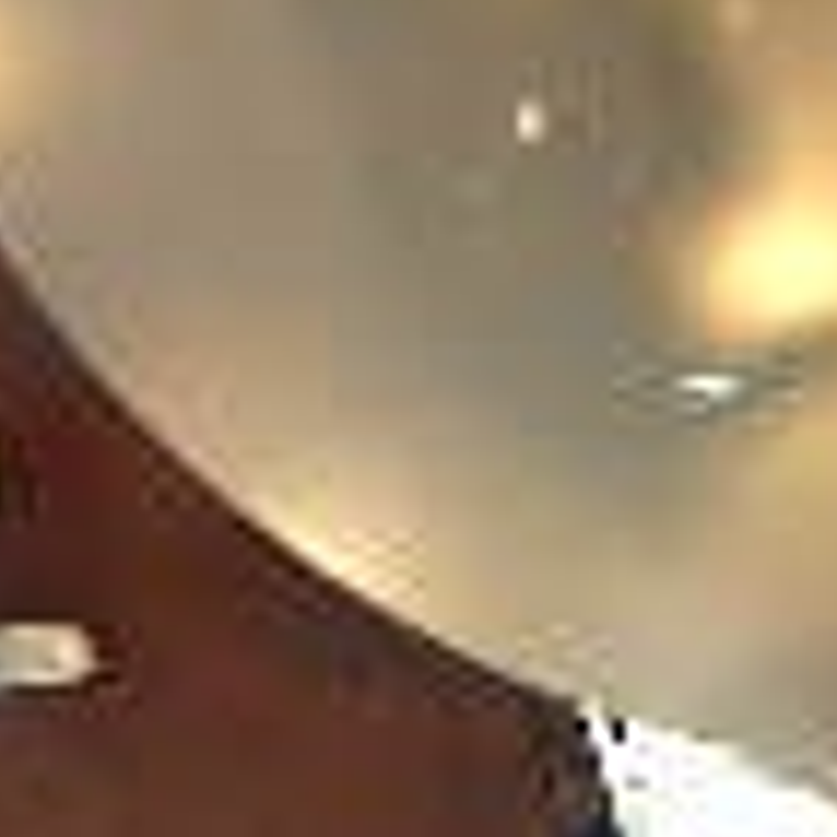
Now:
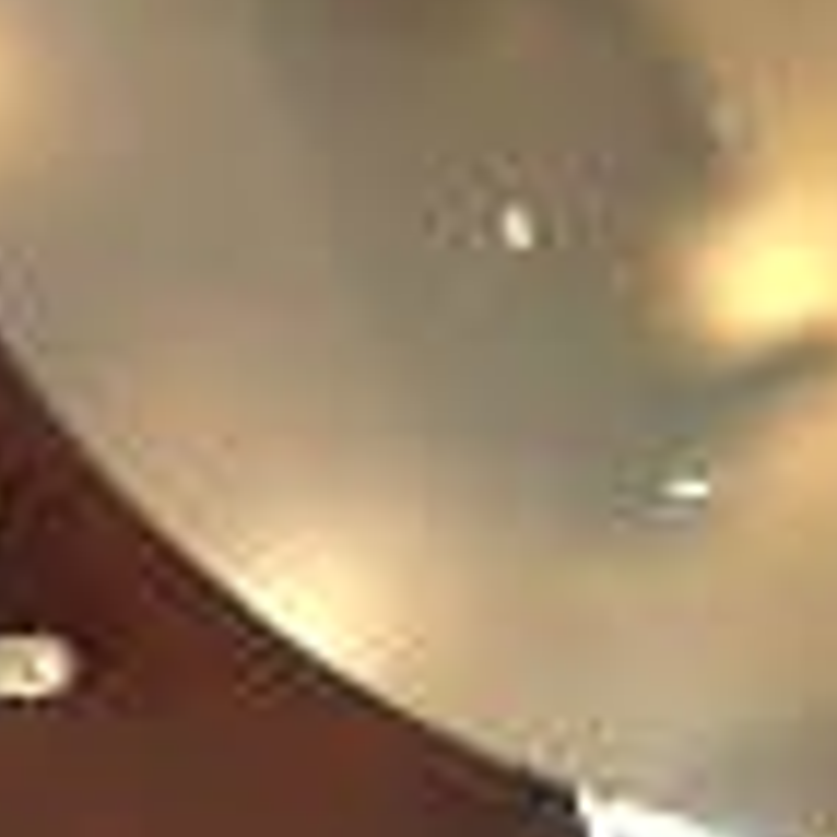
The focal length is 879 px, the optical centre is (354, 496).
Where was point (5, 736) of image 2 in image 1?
[18, 725]
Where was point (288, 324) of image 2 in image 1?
[293, 227]
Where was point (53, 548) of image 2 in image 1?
[53, 522]
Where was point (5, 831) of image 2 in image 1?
[7, 804]
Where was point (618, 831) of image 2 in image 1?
[631, 760]
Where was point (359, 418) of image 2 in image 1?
[365, 322]
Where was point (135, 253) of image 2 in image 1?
[137, 160]
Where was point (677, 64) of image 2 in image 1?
out of view
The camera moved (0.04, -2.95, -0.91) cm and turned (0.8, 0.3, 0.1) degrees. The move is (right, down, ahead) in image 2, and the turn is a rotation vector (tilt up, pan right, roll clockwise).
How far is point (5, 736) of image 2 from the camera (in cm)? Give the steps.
Match in image 1: (18, 725)
Lens distortion: too large to triangulate
Estimated depth ≈ 140.2 cm
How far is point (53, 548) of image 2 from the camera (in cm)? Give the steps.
Match in image 1: (53, 522)
Lens distortion: too large to triangulate
Estimated depth ≈ 129.9 cm
